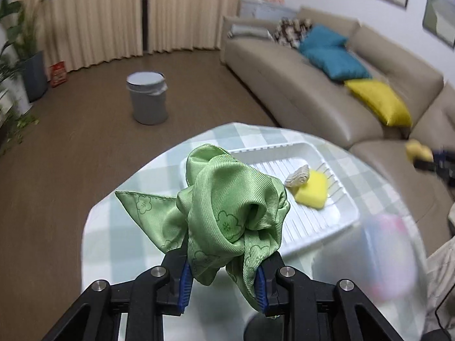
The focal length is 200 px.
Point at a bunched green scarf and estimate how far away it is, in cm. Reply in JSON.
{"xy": [229, 203], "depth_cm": 8.2}
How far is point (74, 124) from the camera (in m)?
1.104
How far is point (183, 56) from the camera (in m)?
2.015
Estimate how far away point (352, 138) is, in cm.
70.1
